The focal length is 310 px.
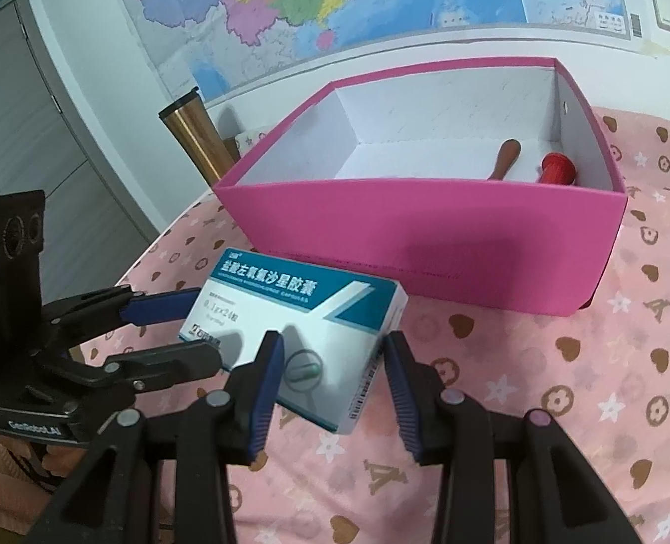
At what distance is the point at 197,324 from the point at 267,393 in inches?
3.64

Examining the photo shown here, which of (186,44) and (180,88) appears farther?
(180,88)

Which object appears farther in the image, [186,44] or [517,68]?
[186,44]

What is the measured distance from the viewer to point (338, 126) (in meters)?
0.38

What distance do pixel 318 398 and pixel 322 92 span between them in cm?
35.9

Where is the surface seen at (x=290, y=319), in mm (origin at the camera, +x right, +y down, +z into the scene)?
(-20, 21, 135)

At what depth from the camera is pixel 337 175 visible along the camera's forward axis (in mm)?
385

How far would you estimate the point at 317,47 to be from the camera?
0.36 meters

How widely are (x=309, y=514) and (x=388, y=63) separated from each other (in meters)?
0.47

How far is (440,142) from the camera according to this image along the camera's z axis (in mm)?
346

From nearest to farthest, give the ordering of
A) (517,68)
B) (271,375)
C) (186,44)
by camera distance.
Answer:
(271,375) → (517,68) → (186,44)

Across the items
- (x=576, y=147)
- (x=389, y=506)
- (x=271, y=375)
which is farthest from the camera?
(x=576, y=147)

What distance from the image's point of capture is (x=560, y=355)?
0.15 meters

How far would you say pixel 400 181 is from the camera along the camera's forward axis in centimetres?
14.9

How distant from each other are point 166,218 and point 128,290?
1.35 metres

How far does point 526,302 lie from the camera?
172 mm

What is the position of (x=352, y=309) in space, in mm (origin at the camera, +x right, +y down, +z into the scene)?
(7, 15, 124)

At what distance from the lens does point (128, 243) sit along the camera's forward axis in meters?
1.23

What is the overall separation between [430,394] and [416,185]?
0.10 meters

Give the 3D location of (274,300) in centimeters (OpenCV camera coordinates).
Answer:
(-2.9, 1.4, 14.4)

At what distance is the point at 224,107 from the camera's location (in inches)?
21.72

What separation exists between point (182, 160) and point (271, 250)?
0.76m

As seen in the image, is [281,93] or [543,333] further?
[281,93]
